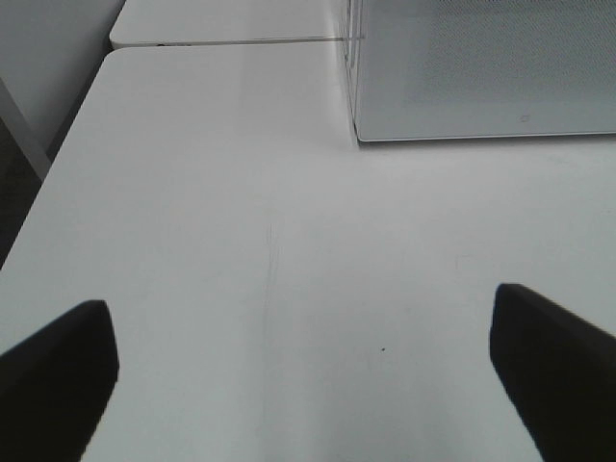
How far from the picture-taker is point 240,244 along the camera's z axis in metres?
0.457

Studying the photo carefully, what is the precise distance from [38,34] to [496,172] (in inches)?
21.85

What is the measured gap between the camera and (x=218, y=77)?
25.28 inches

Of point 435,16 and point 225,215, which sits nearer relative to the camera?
point 435,16

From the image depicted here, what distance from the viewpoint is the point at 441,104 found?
491mm

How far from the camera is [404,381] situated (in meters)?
0.365

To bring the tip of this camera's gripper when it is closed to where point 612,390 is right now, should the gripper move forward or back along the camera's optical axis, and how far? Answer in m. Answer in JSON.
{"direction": "back", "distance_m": 0.041}

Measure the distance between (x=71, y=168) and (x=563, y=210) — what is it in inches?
20.51

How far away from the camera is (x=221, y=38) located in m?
0.705

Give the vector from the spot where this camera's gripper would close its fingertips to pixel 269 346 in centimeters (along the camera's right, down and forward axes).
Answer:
(-3.0, 7.9, 26.8)

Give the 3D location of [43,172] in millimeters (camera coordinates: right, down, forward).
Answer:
(-337, -48, 616)

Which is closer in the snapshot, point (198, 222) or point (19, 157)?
point (198, 222)

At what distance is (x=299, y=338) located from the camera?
39.2 centimetres

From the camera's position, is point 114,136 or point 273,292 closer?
point 273,292

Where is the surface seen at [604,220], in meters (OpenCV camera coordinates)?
(0.284, 0.010, 0.457)

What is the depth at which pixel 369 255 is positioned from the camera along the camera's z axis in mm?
443

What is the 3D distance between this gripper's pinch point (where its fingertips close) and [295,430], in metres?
0.258

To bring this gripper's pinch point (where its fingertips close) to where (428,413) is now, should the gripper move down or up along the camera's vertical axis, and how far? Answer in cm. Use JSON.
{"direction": "down", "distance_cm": 11.7}

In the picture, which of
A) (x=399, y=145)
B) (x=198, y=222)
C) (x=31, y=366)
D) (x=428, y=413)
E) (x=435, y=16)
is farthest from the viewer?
(x=399, y=145)

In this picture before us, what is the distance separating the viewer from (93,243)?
46.6 cm

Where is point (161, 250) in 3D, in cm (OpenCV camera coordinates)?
(-13.9, 3.9, 45.7)

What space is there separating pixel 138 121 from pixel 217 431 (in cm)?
38.9

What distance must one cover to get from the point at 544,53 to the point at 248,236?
1.080 ft

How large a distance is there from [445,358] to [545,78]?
0.957ft

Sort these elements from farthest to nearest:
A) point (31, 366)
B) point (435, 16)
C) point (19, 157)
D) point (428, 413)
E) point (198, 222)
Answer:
1. point (19, 157)
2. point (198, 222)
3. point (435, 16)
4. point (428, 413)
5. point (31, 366)

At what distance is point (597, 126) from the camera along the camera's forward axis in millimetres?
515

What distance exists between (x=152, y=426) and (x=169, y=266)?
0.142m
